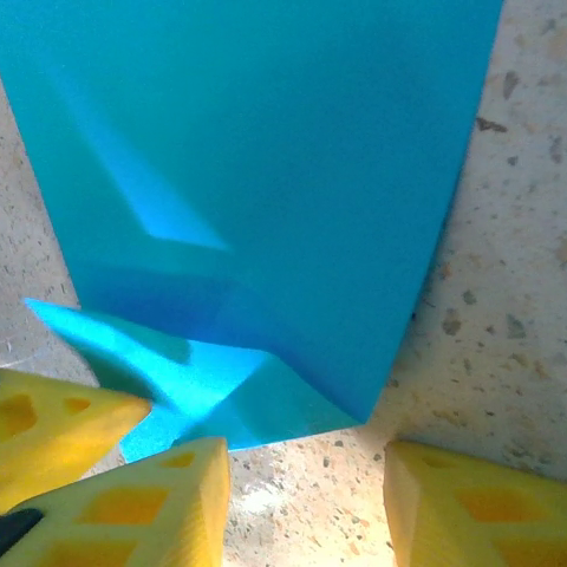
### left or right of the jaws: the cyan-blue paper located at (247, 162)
To reach the cyan-blue paper located at (247, 162), the hand has to go left.

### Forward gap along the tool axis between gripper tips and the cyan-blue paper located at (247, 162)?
Only counting the approach direction, the cyan-blue paper located at (247, 162) is forward of the fingertip plane by 1.0 inches.

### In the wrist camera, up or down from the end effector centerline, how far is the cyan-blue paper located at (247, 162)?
Looking through the wrist camera, the vertical separation between the gripper's forward line and the cyan-blue paper located at (247, 162) is 2.1 inches up.

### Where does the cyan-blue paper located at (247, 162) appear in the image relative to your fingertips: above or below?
In the image, the cyan-blue paper located at (247, 162) is above the fingertips.

